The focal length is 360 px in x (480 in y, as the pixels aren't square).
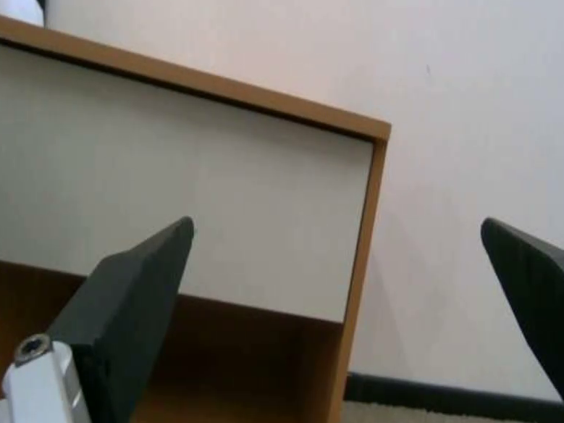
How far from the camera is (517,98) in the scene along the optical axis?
665 mm

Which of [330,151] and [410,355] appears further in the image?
[410,355]

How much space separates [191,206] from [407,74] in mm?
485

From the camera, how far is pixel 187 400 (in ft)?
1.828

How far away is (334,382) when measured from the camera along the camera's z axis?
1.250 ft

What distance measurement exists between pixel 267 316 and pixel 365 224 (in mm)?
369

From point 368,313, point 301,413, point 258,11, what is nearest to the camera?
point 301,413

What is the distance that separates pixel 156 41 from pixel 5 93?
0.342 m

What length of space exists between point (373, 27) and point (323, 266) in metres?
0.420

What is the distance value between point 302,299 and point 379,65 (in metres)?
0.420

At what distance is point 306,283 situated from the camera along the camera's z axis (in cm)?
35.5

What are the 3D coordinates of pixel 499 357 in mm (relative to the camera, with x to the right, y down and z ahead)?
(484, 244, 753)

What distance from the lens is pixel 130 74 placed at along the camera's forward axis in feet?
0.985

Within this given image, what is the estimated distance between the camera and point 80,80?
30.4 cm

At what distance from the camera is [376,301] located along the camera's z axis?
71.4 cm

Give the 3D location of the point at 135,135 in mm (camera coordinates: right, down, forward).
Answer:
(-125, -49, 314)

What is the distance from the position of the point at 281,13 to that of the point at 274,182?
37.3 centimetres

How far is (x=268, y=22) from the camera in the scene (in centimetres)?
62.0

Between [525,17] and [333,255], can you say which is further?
[525,17]

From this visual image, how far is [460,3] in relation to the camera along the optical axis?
24.85 inches

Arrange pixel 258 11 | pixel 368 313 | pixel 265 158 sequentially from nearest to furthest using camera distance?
pixel 265 158 → pixel 258 11 → pixel 368 313

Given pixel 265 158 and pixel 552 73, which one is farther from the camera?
pixel 552 73

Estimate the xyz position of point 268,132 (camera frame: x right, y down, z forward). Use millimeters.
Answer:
(-12, -53, 320)
